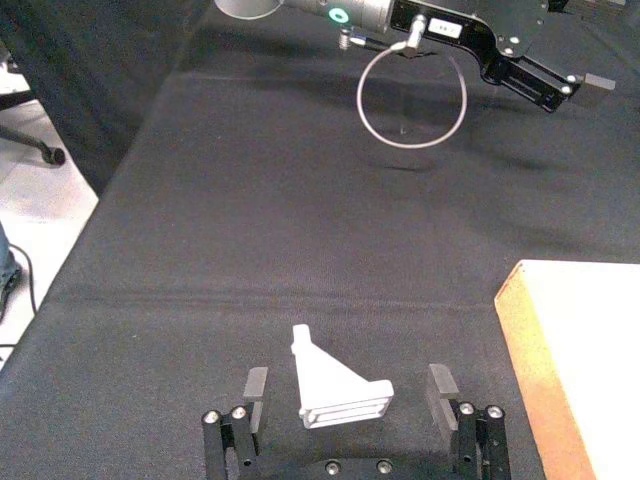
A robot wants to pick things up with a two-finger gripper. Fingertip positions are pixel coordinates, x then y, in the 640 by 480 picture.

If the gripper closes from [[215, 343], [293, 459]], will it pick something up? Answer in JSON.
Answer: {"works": false, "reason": "slips"}

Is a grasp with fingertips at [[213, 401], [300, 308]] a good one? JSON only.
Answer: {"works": false, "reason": "slips"}

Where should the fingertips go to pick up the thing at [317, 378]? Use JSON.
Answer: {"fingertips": [[268, 344], [401, 443]]}

